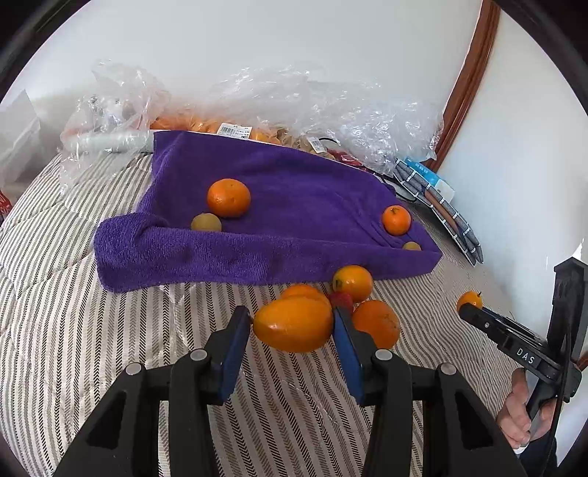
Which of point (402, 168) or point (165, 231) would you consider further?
point (402, 168)

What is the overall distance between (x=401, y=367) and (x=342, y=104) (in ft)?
1.59

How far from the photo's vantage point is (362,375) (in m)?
0.07

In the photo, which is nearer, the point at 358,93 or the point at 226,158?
the point at 226,158

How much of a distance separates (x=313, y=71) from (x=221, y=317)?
0.49 metres

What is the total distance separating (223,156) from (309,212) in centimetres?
13.5

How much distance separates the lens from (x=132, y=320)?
0.11 m

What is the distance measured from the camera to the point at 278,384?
120 millimetres

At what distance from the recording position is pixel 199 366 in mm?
69

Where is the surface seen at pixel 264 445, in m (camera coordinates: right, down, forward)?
(-0.014, 0.102, 0.088)

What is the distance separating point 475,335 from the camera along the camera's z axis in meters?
0.21

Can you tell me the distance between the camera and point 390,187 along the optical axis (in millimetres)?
384

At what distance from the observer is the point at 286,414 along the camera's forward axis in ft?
0.34

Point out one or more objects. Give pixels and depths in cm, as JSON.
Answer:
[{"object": "large oval orange fruit", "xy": [294, 325], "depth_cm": 10.2}, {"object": "folded purple terry towel", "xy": [294, 206], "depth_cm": 25.9}]

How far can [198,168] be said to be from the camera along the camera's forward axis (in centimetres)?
23.3

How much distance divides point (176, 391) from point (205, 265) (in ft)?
0.32

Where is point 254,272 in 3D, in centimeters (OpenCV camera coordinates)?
(-2.5, 1.3, 16.0)
